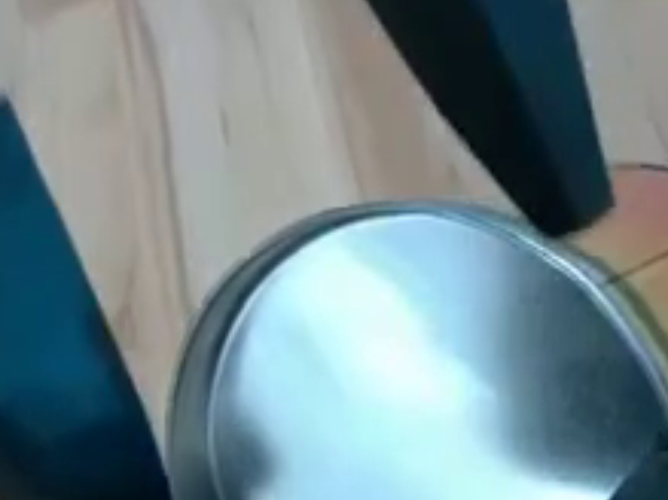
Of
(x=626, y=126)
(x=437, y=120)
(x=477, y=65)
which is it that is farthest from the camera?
(x=437, y=120)

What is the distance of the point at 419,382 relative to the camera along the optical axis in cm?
12.3

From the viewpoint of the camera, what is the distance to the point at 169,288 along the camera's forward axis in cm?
43.4

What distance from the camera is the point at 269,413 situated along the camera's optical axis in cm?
13.0

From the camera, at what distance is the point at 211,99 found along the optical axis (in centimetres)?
47.6

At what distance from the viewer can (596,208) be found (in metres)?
0.085

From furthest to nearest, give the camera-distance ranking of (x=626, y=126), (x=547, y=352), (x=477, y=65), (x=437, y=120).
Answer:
(x=437, y=120)
(x=626, y=126)
(x=547, y=352)
(x=477, y=65)

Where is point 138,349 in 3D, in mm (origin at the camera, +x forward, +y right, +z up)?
(425, -74, -40)

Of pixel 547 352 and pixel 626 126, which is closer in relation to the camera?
pixel 547 352

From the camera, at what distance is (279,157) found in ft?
1.468

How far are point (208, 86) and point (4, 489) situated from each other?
0.370 meters

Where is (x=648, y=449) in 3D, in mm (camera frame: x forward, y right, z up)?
(108, 36, -23)

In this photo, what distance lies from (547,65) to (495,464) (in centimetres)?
5.5

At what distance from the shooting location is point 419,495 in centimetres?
12.5

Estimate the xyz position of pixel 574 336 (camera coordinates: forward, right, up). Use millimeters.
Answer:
(112, 28, -10)

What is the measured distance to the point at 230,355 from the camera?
129 millimetres

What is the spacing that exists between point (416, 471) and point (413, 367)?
1.4 cm

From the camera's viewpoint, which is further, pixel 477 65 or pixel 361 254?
pixel 361 254

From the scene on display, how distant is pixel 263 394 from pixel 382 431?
1.6 cm

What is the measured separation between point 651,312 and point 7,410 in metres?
0.076

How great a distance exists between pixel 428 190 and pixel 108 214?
14.2 cm

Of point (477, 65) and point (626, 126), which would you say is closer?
point (477, 65)

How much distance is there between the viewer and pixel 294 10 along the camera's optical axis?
0.486 meters
